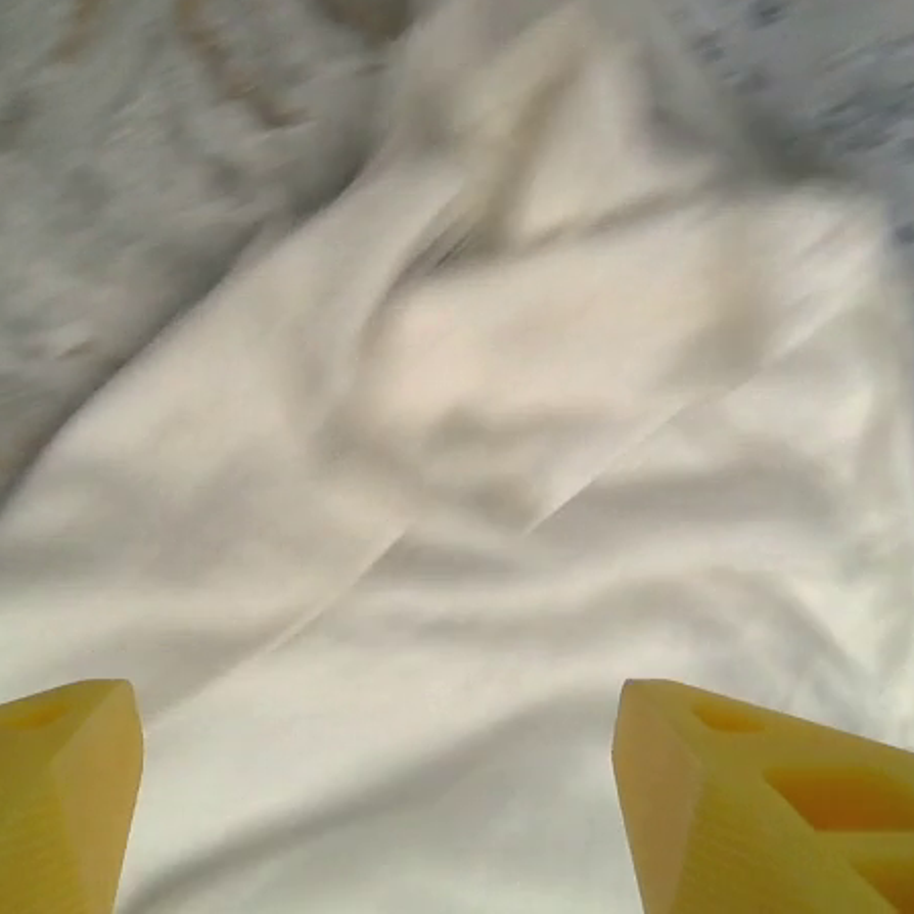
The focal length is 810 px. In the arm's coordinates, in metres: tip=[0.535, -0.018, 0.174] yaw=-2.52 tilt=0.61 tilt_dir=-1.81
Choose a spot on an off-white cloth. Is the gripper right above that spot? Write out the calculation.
Off-white cloth: at (553, 424)
Going straight down, the gripper lands at: (134, 522)
Gap right in the picture ≈ 0.140 m
Gap up in the picture ≈ 0.022 m
Picture right, in the arm's axes = (cos(yaw), sin(yaw)) = (cos(-2.52), sin(-2.52)) = (-0.813, -0.582)
Picture up, in the arm's axes = (-sin(yaw), cos(yaw)) = (0.582, -0.813)
Move = gap right * picture right + gap up * picture up = 0.140 * (-0.813, -0.582) + 0.022 * (0.582, -0.813) = (-0.101, -0.099) m
New position = tip + move = (0.535, -0.018) + (-0.101, -0.099) = (0.434, -0.117) m
Length of the move = sqrt((-0.101)^2 + (-0.099)^2) = 0.141 m
Lined up (within 0.02 m)? 0.141 >= 0.02, so no
